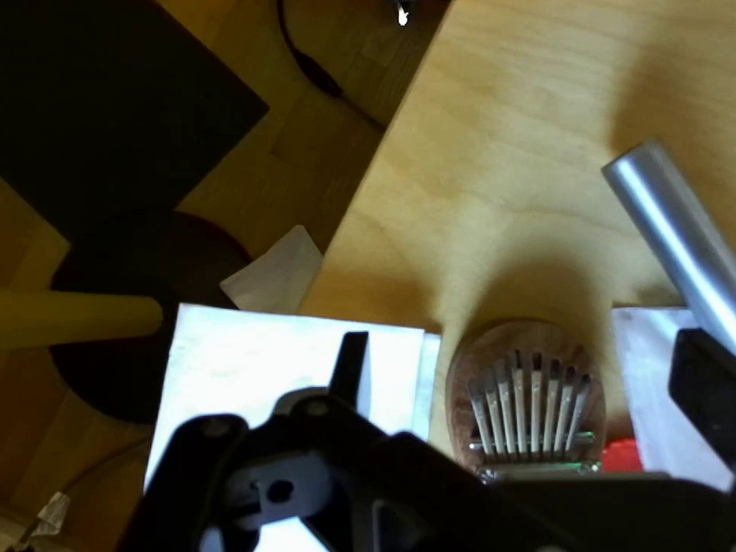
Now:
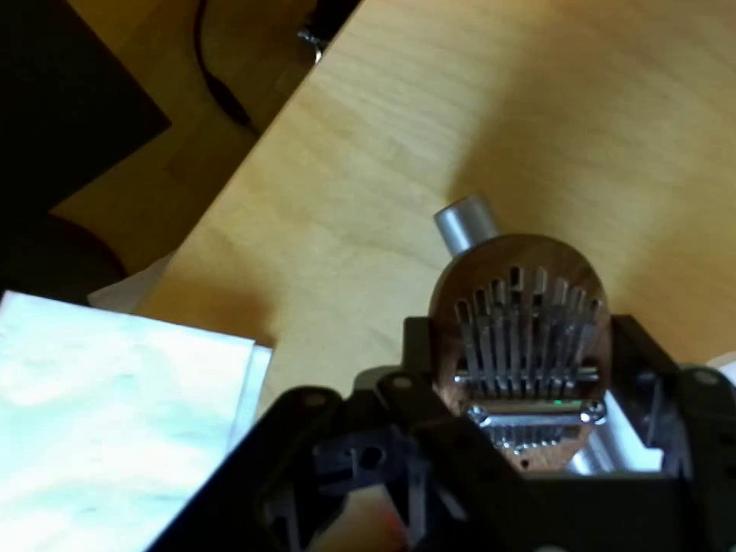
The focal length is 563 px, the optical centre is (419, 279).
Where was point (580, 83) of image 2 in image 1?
out of view
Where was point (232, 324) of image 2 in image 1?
[397, 313]
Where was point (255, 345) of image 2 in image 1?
[425, 334]
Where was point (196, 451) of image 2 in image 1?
hidden
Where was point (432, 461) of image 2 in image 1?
on the gripper
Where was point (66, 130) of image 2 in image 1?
[177, 130]
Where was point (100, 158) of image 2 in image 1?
[211, 152]
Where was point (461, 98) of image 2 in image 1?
[613, 26]
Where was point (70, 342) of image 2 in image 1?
[247, 348]
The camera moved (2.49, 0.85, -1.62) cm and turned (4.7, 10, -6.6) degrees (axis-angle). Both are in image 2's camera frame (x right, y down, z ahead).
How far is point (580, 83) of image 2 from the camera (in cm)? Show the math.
Match in image 1: out of view, so can't triangulate
Estimated depth ≈ 25.3 cm
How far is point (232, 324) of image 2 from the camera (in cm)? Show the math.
Match in image 1: (397, 313)
Lens distortion: small
Without the rotation = (397, 313) rotated by (-4.7, -10, 6.6) degrees = (290, 352)
Shift in x = 290 - 232 = 58 px
Pixels from centre = 290 - 419 = -129 px
Depth = (focal length × move right - pixels from centre × move ahead) / shift = (563 × 2.49 - (-129) × (-1.62)) / 58 = (1401.87 - 208.98) / 58 = 1192.89 / 58 = 20.6 cm
